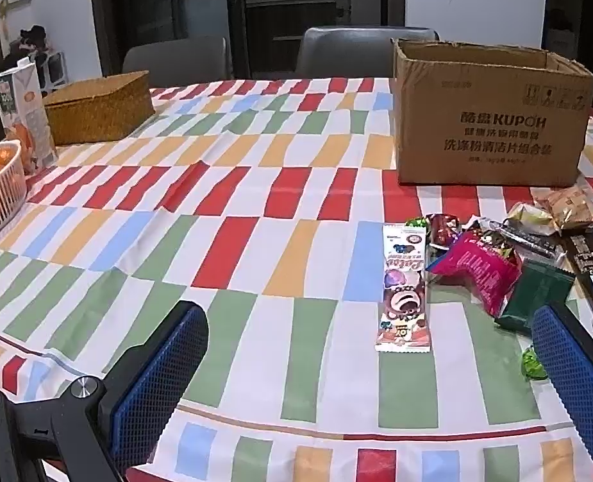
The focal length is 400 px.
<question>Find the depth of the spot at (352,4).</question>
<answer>Approximately 157.1 cm.</answer>
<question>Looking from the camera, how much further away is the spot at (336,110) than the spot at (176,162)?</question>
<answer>About 11.0 cm further away.</answer>
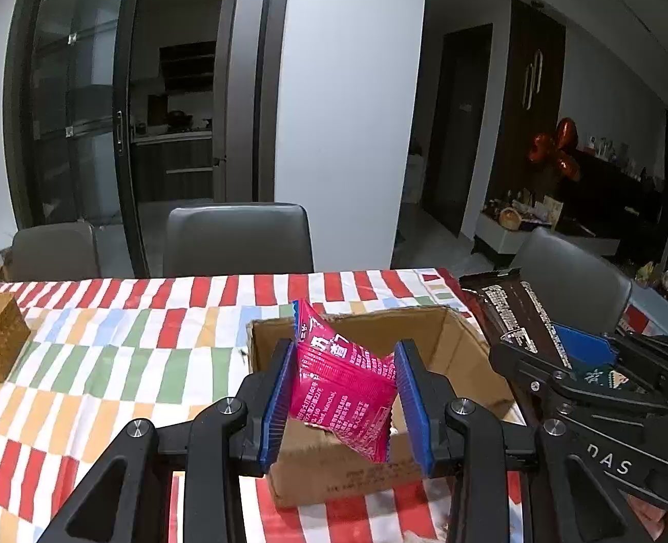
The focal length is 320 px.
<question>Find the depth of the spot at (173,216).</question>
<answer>Approximately 70.4 cm.</answer>
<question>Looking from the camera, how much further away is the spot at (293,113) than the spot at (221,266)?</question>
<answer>About 44.4 cm further away.</answer>
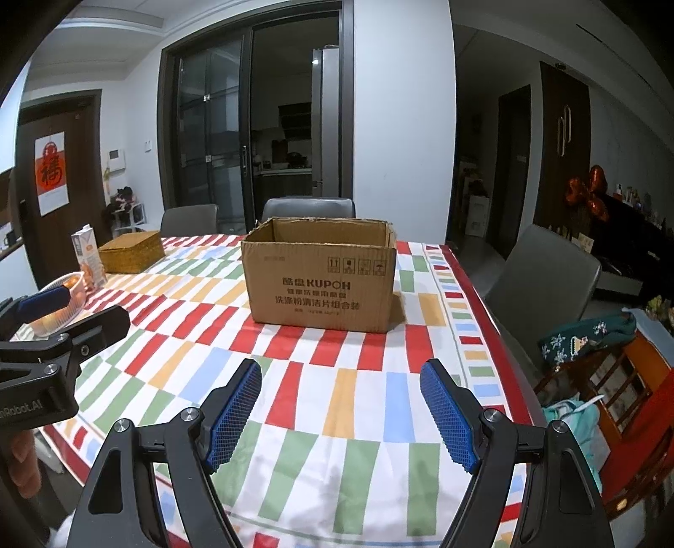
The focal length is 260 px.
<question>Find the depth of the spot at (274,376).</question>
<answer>Approximately 34.0 cm.</answer>
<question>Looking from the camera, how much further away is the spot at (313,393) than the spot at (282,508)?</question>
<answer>About 13.7 cm further away.</answer>
